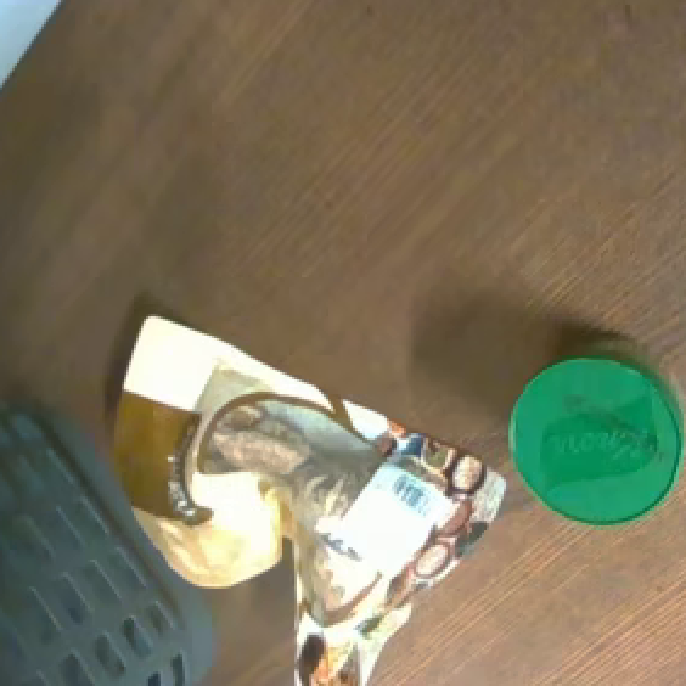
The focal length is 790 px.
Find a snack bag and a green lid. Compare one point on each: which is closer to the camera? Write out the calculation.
Snack bag: at (256, 463), depth ≈ 41.8 cm
Green lid: at (597, 429), depth ≈ 30.5 cm
Depths: 30.5 < 41.8
Closer to the camera: green lid
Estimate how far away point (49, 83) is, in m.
0.518
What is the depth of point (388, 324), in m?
0.426
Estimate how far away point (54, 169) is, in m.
0.515
